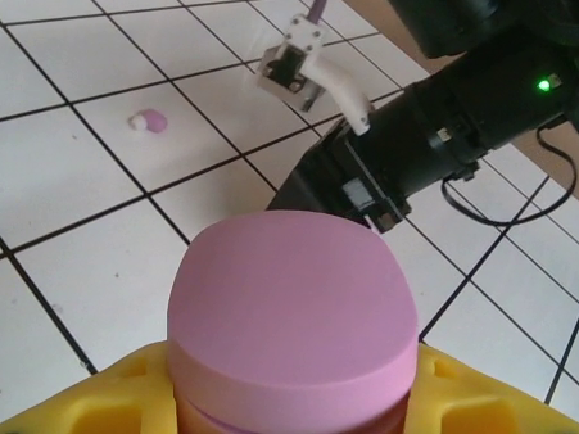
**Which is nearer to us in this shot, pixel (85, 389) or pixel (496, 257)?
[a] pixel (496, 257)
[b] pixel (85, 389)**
[b]

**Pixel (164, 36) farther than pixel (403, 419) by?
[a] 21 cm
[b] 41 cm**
[b]

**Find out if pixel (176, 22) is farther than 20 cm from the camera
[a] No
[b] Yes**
[b]

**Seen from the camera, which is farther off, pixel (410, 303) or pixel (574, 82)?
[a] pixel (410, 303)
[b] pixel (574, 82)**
[b]

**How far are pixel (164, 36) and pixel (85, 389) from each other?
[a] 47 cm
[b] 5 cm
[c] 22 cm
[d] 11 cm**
[a]

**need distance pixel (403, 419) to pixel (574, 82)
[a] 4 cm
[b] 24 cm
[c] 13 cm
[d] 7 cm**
[b]

